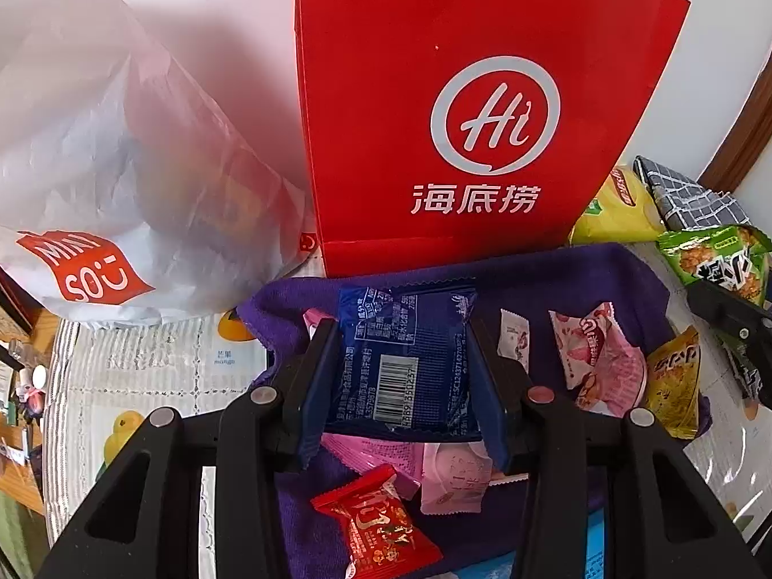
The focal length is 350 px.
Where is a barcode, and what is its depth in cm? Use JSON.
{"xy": [405, 359], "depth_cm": 10.7}
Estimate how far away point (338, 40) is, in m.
0.142
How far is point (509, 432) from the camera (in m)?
0.069
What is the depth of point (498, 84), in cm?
17.5
